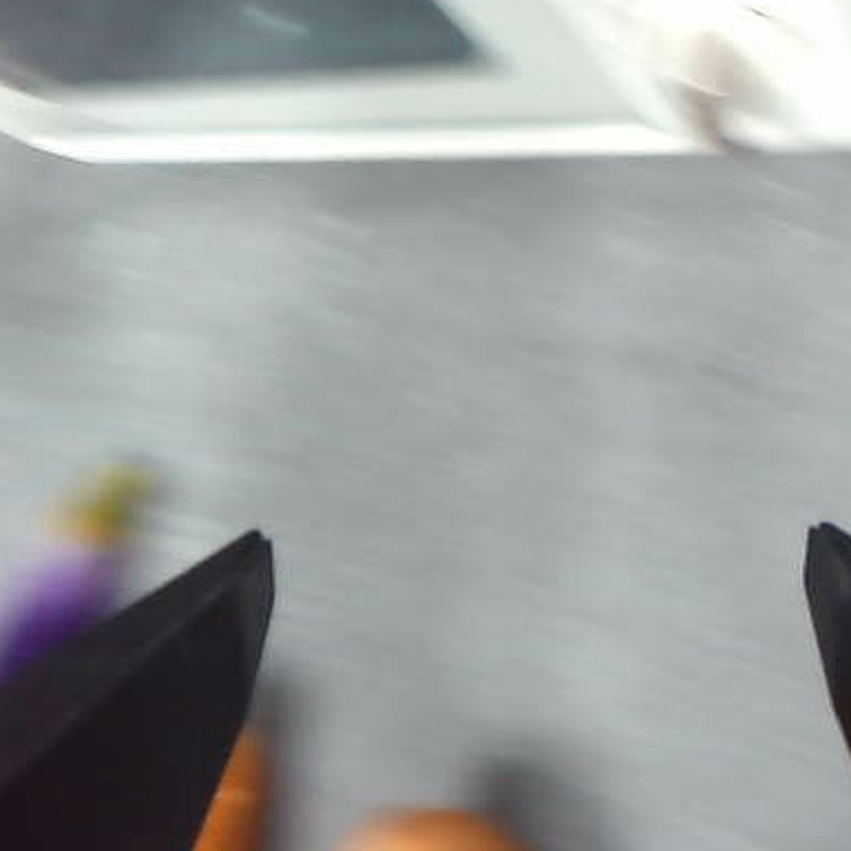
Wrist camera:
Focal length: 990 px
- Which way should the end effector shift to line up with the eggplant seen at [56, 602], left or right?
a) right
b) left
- b)
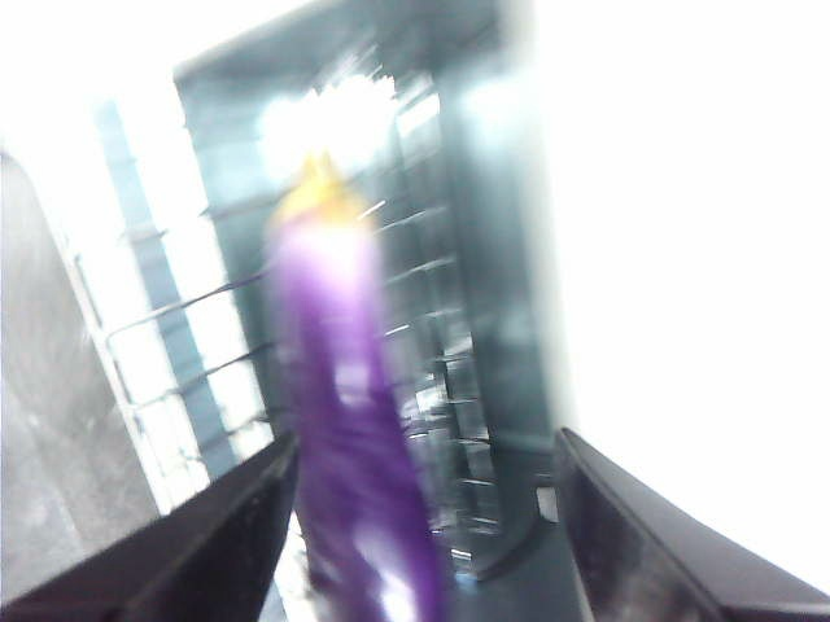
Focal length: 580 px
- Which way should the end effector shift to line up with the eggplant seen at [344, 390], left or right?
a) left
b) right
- a)
